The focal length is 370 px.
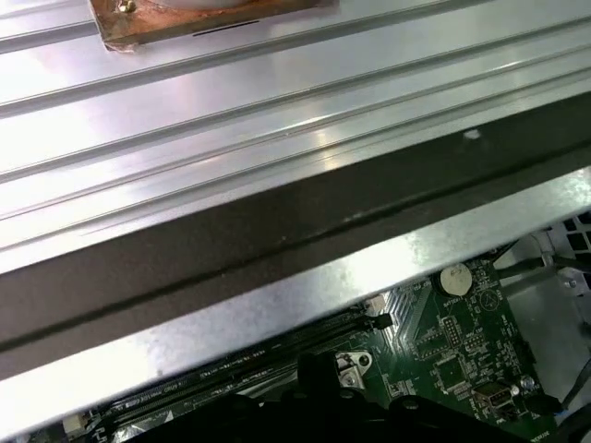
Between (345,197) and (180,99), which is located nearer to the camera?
(345,197)

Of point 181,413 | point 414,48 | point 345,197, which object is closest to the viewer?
point 345,197

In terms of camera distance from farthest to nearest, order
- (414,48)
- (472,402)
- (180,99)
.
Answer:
(414,48) > (180,99) > (472,402)

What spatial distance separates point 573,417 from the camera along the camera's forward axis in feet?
0.613

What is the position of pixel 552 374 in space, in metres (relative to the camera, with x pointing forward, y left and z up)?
(0.229, -0.163, -0.094)

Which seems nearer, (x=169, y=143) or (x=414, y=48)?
(x=169, y=143)

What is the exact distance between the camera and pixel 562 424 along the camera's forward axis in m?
0.194

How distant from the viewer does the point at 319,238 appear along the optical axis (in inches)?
1.98

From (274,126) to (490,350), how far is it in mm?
188

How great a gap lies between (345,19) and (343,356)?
0.223 metres

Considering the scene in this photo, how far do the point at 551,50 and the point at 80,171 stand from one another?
0.346 meters

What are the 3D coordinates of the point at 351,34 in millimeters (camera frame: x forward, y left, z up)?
(254, -40, 134)

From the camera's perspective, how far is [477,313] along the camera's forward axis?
8.43 inches

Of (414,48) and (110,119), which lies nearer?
(110,119)

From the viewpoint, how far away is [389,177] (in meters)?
0.052

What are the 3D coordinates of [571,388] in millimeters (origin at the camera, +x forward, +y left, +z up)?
(229, -175, -102)

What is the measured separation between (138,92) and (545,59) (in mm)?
297

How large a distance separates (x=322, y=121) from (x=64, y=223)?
0.168 meters

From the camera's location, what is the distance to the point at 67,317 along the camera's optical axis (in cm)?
4.3

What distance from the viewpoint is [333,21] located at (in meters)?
0.253

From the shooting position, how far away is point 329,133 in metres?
0.240

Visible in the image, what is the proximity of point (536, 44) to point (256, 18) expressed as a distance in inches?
8.39

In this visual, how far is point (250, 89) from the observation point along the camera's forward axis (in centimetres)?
23.6
